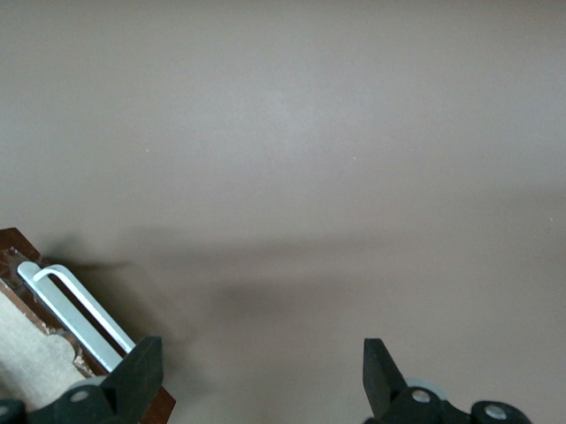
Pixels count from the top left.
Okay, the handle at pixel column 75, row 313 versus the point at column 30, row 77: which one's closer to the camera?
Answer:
The handle at pixel column 75, row 313
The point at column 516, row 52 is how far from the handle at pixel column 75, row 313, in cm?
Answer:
72.7 cm
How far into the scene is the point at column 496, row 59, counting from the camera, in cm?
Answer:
53.5 cm
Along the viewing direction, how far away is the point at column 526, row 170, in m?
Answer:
0.567 m
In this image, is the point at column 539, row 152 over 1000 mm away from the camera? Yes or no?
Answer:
No
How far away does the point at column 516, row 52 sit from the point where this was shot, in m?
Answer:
0.534 m
